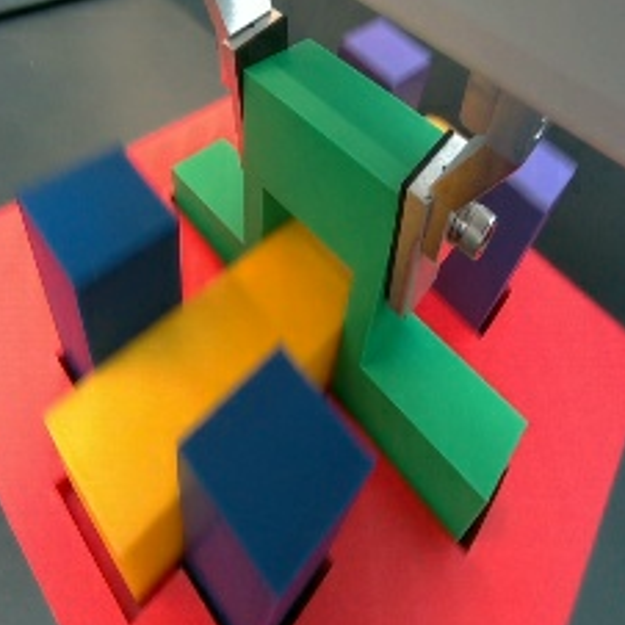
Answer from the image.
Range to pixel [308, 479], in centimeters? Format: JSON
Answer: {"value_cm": 8.7}
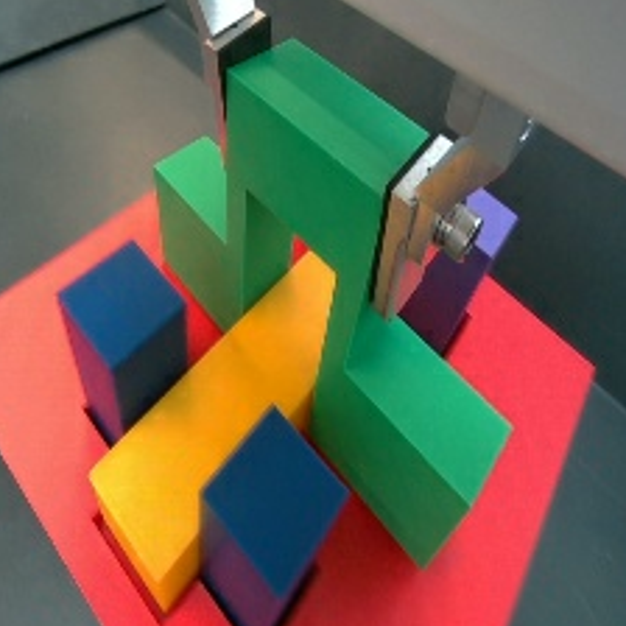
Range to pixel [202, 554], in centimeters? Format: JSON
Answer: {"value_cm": 14.5}
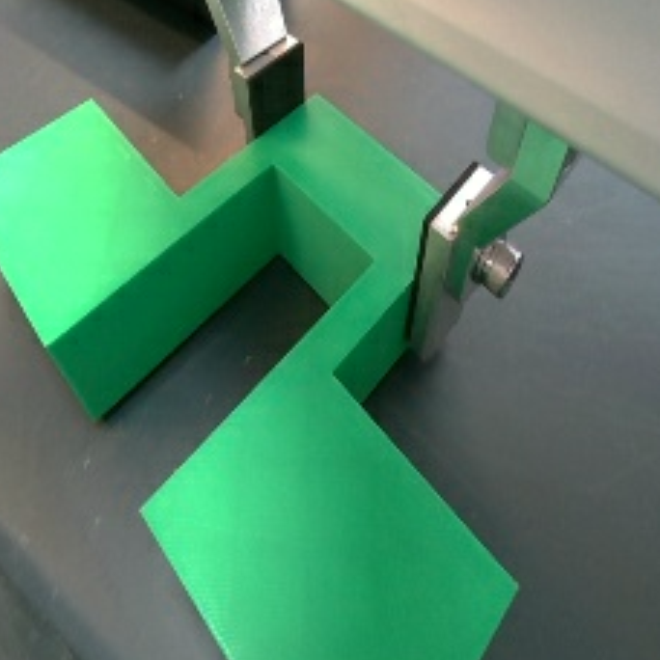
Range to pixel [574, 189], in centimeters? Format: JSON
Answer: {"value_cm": 17.9}
